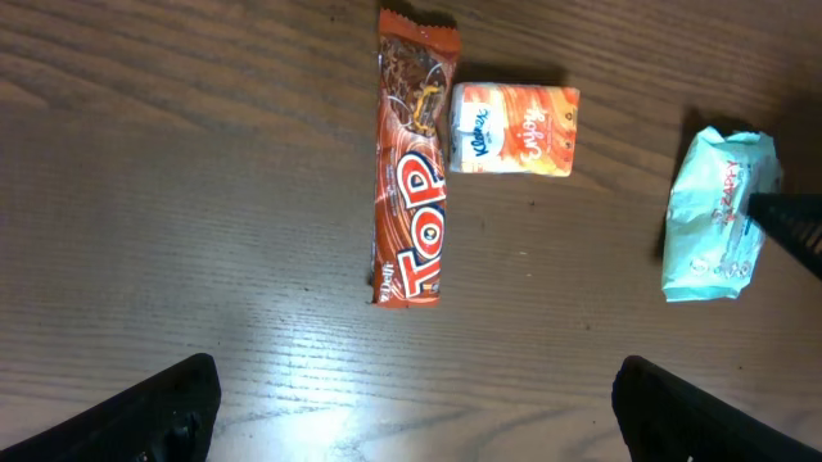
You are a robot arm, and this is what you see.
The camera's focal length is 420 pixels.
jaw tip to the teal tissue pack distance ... 30.0 cm
